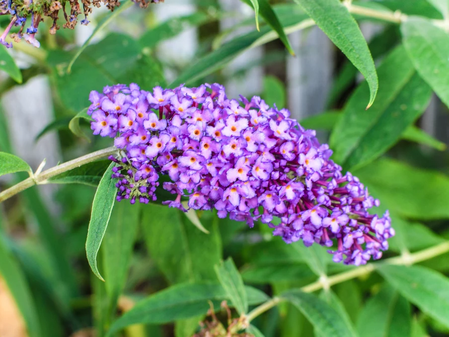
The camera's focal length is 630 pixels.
Operator: Tell which is farther away: the long narrow leaf at <101, 217> or the green leaf blade at <383, 115>.
Robot: green leaf blade
Operator: How far away from the viewer does the surface at <112, 195> sit (mm)? Leave out the unit.
Robot: 230
Operator: Depth of the surface at <446, 94> from the viewer (mm)? Leave out the unit.
Robot: 281
Operator: Compare the depth of the surface at <153, 214> and the surface at <119, 107>. Which is farther?
Robot: surface at <153, 214>
Operator: Next, the distance between the green leaf blade at <383, 115> and the long narrow leaf at <101, 217>. Use mm. Leave out the unit.
Robot: 166
